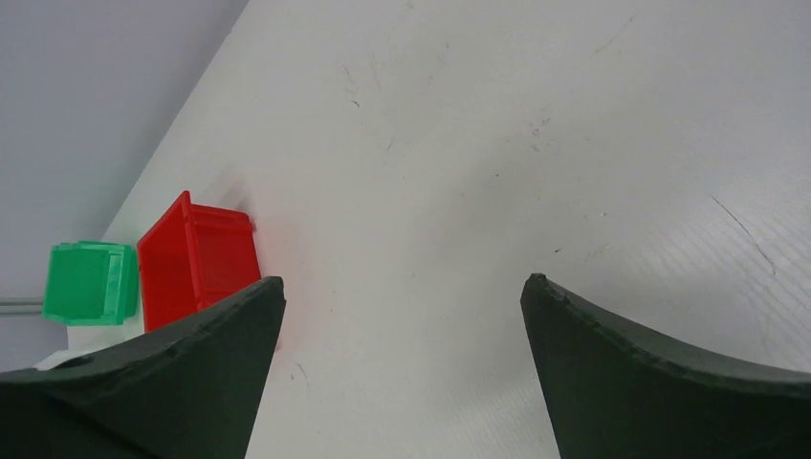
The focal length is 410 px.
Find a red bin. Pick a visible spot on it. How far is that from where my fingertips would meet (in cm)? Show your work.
Where the fingertips would meet: at (398, 277), depth ≈ 14.9 cm
Red bin: at (198, 265), depth ≈ 38.9 cm
Ahead = object depth − fingertip depth = 38.9 − 14.9 = 24.0 cm
Right of the fingertips ≈ -19.1 cm
Down from the fingertips ≈ 1.8 cm
Distance = √(ahead² + right² + down²) = √(24.0² + (-19.1)² + 1.8²) = 30.7 cm
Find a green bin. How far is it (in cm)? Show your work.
Pixel: (91, 289)
Opposite edges: (88, 325), (95, 242)
Size in the image = √((95 − 88)² + (325 − 242)²) = 83 px
Physical size ≈ 12.6 cm
Distance = focal length × physical size ÷ size in the image = 410 × 12.6 ÷ 83 = 62.2 cm
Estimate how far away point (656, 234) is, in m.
0.237
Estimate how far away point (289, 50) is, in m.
0.478
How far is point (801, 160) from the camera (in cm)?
20.5
